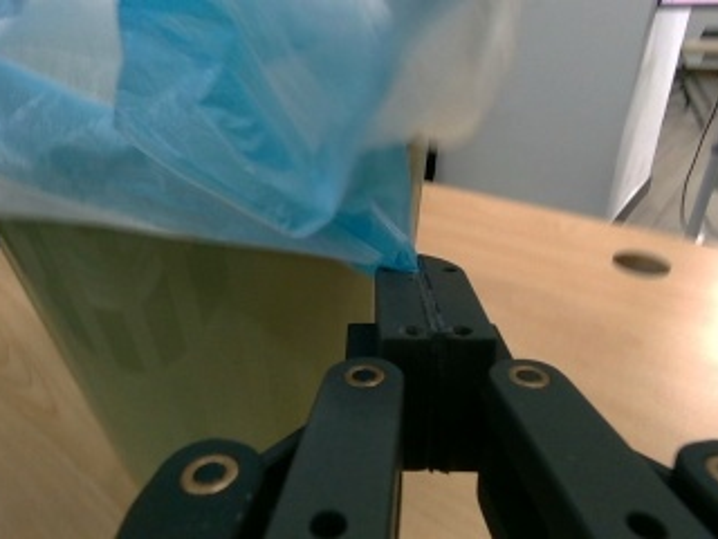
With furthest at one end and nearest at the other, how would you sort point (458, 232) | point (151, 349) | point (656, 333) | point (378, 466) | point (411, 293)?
point (458, 232) > point (656, 333) > point (151, 349) > point (411, 293) > point (378, 466)

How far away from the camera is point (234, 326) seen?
0.165 m

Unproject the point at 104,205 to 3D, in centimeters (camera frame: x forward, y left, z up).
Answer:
(10.2, 5.2, 1.3)

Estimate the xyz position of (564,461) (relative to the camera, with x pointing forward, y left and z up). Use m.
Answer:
(0.053, -0.023, -0.021)

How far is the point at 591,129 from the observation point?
5.498 ft

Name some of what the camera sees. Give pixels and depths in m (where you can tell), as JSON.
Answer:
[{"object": "bin", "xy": [203, 337], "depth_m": 0.167}, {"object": "blue film", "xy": [236, 124]}]

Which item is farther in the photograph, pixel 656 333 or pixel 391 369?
pixel 656 333

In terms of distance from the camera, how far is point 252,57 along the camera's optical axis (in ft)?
0.309

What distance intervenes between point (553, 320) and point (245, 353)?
276 millimetres

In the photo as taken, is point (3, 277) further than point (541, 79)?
No

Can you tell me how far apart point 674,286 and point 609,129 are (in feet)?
4.780

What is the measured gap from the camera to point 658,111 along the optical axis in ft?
6.419

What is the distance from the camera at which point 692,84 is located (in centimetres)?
370.0

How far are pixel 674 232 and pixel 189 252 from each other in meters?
2.196

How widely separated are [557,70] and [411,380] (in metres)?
1.851

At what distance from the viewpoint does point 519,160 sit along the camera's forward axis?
6.105 ft

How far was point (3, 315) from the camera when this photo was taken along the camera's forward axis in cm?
40.7

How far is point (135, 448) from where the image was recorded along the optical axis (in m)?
0.205
